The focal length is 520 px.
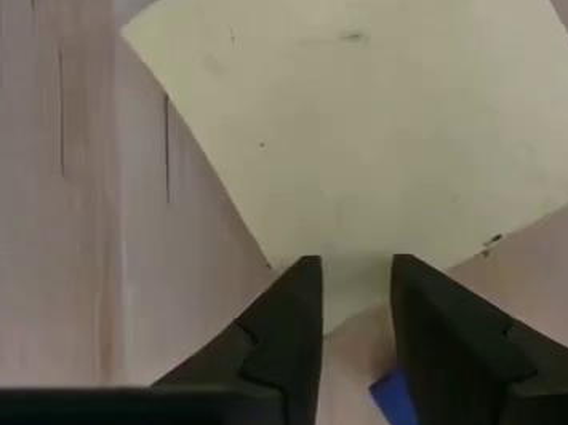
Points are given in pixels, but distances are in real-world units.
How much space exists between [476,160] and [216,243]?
0.058m

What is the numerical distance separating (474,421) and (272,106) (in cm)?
7.1

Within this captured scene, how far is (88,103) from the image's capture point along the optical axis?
4.53 inches

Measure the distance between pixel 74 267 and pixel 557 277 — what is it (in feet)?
0.348

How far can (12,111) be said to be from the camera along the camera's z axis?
117 mm

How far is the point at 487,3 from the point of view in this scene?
4.00 inches

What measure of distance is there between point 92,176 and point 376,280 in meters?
0.066

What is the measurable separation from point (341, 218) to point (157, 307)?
1.81 inches

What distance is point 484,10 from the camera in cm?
10.2

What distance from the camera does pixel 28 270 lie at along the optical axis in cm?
12.2

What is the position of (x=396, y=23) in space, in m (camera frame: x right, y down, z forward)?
(0.023, -0.039, 0.104)

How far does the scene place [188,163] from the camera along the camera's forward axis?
0.374 ft

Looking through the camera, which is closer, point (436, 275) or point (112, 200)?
point (436, 275)

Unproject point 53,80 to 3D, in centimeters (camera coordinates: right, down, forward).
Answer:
(-5.0, -2.9, 11.5)

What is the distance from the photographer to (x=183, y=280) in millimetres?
118

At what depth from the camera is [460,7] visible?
102 mm

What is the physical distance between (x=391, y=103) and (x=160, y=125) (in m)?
0.050

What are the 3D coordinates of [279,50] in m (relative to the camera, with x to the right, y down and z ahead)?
(-0.001, -0.034, 0.107)

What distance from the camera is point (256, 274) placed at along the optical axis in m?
0.115
